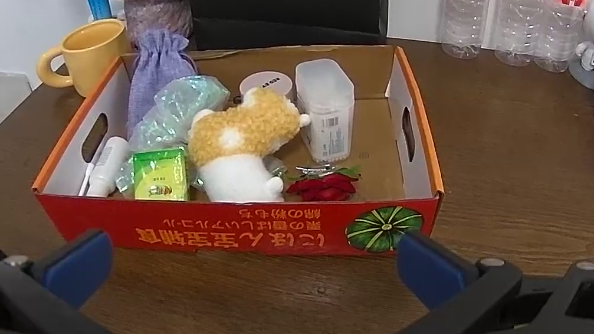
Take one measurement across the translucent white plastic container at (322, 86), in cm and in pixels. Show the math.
True size ~ 4.6 cm
Opposite edges: (303, 112), (353, 108)
Apparent size = sqrt((353 - 303)**2 + (112 - 108)**2) = 50 px
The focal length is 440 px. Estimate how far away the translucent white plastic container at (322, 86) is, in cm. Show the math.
Depth = focal length * true size / apparent size = 440 * 4.6 / 50 = 40.5 cm
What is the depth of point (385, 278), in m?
0.324
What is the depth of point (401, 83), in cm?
43.4
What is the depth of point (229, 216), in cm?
32.0
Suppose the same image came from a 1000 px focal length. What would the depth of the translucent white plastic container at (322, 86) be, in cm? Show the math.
Depth = focal length * true size / apparent size = 1000 * 4.6 / 50 = 92.0 cm
